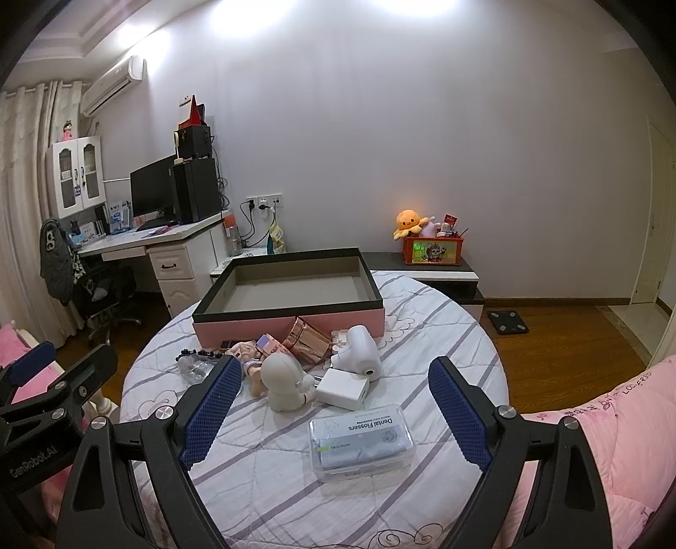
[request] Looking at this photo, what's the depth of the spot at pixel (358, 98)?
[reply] 120 centimetres
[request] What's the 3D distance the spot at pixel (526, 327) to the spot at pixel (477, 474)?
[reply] 166 centimetres
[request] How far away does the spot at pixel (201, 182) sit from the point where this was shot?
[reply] 130 centimetres
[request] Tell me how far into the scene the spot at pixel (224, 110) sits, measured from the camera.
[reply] 129 centimetres
